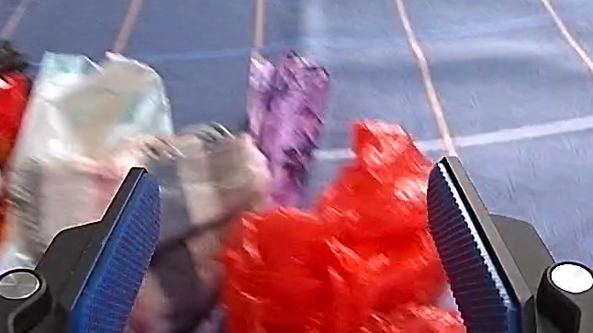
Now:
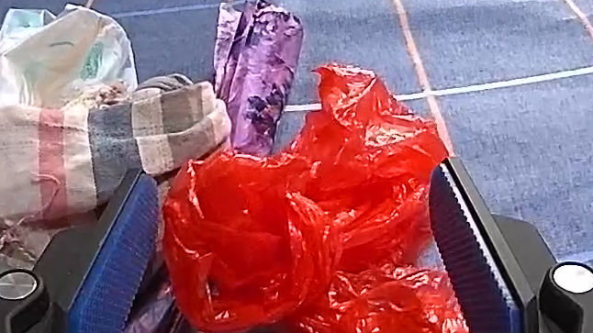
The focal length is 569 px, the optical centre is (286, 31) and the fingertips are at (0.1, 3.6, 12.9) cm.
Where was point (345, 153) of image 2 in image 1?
[377, 204]
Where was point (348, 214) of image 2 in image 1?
[379, 259]
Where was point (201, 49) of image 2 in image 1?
[233, 97]
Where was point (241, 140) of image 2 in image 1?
[277, 188]
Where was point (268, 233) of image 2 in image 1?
[309, 276]
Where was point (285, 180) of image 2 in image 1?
[326, 230]
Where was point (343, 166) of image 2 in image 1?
[376, 216]
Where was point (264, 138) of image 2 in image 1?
[295, 183]
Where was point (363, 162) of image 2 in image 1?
[393, 212]
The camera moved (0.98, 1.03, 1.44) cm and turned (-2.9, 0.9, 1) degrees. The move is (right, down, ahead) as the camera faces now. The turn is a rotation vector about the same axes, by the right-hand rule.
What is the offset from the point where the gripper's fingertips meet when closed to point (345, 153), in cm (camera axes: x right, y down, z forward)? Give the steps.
In image 1: (377, 204)
Lens distortion: too large to triangulate
Depth by eye ≈ 14.9 cm
Right of the camera = (x - centre x) * depth / focal length = (345 - 286) * 14.9 / 569 = 1.5 cm
Down from the camera = (y - centre y) * depth / focal length = (153 - 31) * 14.9 / 569 = 3.2 cm
Offset = (right, down, depth) - fingertips = (1.5, 3.2, 14.9) - (0.1, 3.6, 12.9) = (1.4, -0.4, 2.0) cm
Would the fingertips close on that exact spot? no
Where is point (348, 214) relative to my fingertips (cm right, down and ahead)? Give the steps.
In image 1: (379, 259)
Lens distortion: too large to triangulate
Depth by eye ≈ 14.0 cm
Right of the camera ≈ 1.6 cm
Down from the camera ≈ 4.7 cm
Offset = (right, down, depth) - fingertips = (1.6, 4.7, 14.0) - (0.1, 3.6, 12.9) = (1.5, 1.1, 1.1) cm
Would the fingertips close on that exact spot? maybe
